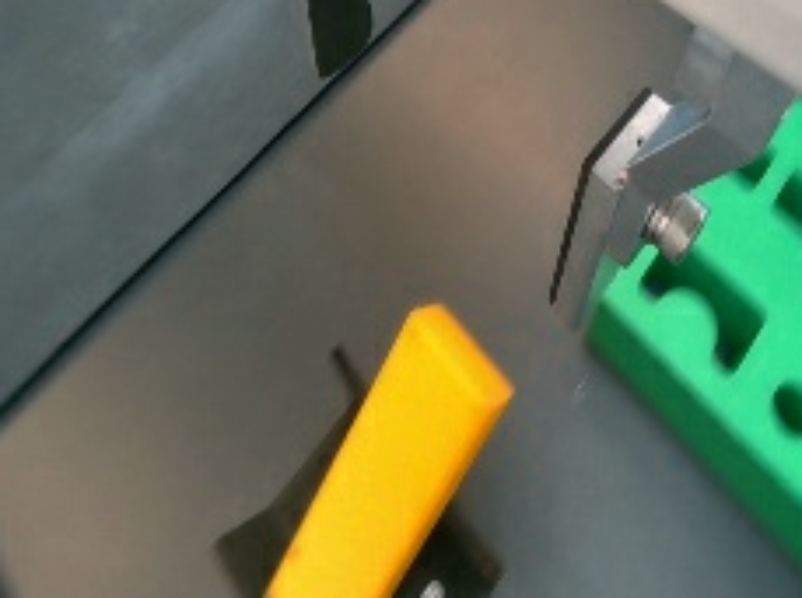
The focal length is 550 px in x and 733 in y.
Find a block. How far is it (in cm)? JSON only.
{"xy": [436, 400], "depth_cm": 24.1}
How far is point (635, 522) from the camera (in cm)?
32.1
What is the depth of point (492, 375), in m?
0.25
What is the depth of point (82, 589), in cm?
33.1
